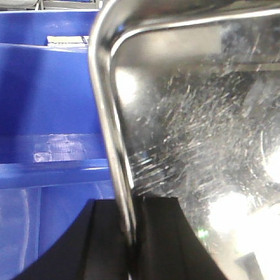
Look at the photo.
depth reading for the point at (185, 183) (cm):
12.3
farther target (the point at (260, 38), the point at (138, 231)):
point at (260, 38)
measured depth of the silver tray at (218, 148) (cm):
12.3
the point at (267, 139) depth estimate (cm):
12.9
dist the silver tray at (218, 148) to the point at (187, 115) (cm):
1.7
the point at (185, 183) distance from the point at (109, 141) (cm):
3.3
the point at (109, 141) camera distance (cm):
11.6
